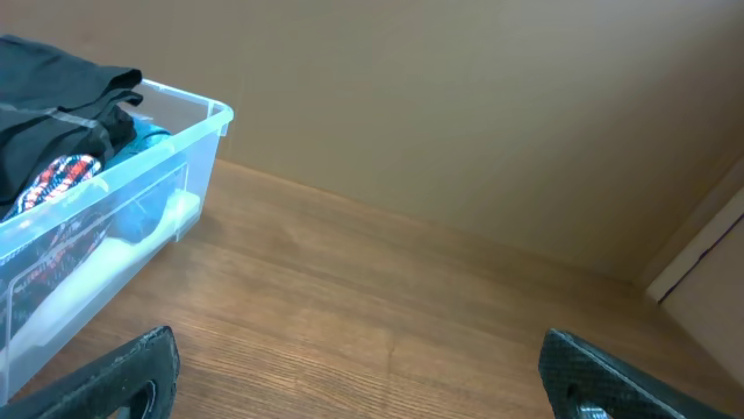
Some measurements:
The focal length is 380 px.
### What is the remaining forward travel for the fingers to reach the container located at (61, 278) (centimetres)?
12.5 centimetres.

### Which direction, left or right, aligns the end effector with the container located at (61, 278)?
Left.

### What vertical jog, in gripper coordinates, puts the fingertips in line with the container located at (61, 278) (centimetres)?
Down: 6.9 centimetres.

